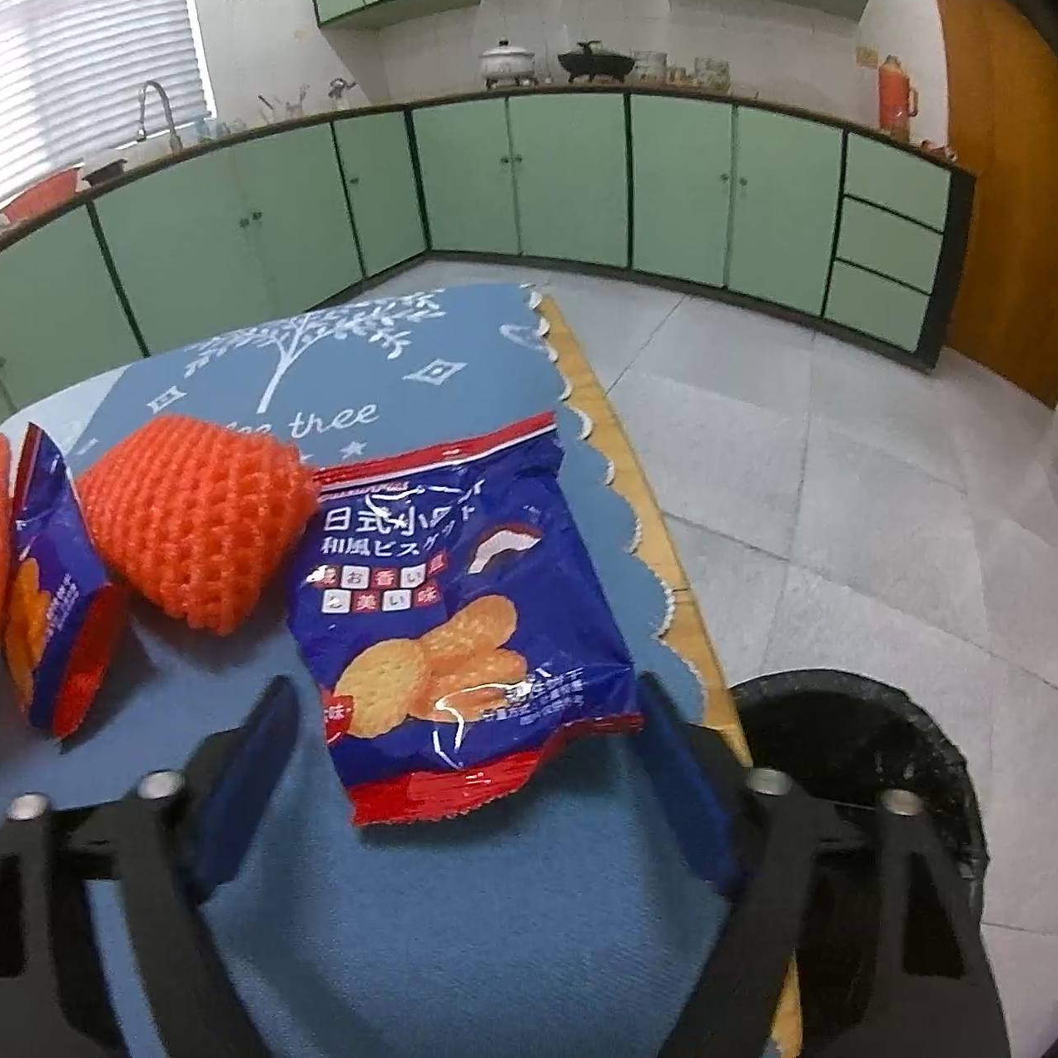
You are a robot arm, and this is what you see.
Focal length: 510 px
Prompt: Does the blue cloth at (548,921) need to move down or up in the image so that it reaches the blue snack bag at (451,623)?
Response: Up

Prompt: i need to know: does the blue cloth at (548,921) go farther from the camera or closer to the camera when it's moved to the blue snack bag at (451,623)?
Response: Farther

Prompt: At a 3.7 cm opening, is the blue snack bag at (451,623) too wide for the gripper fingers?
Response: Yes

